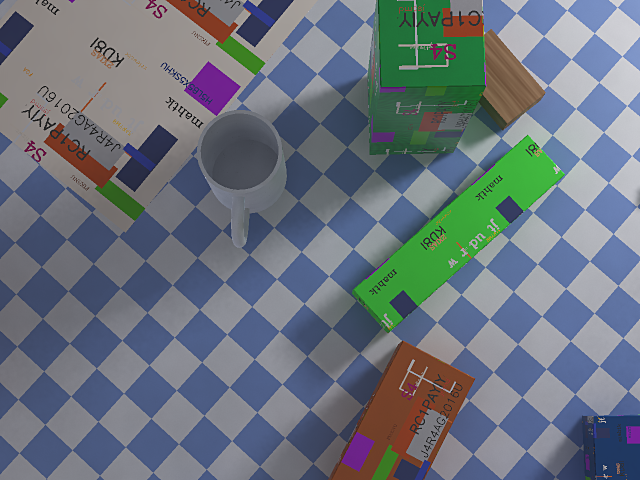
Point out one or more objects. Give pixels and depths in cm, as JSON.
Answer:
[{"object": "block", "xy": [506, 84], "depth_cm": 98.1}, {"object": "box", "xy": [424, 74], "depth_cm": 78.8}]

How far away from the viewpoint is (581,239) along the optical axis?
988 millimetres

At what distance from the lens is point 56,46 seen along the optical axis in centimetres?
101.6

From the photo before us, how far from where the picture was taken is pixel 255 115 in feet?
2.978

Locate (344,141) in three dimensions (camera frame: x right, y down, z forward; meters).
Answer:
(0.021, -0.086, 1.002)

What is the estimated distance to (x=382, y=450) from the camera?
898 millimetres

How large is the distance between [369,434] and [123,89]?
1.221 ft

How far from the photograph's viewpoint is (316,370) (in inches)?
38.37

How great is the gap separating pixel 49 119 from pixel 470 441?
0.459 metres

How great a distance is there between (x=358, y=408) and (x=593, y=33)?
38.9 cm

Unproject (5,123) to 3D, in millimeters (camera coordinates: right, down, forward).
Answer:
(-276, -102, 1007)

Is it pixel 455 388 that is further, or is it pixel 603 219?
pixel 603 219

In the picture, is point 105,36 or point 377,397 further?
point 105,36

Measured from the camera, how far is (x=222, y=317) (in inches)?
38.64

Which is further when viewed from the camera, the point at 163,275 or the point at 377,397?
the point at 163,275

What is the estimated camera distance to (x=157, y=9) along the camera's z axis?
1.020 meters

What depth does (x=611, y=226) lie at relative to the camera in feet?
3.247

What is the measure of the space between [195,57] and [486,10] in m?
0.261
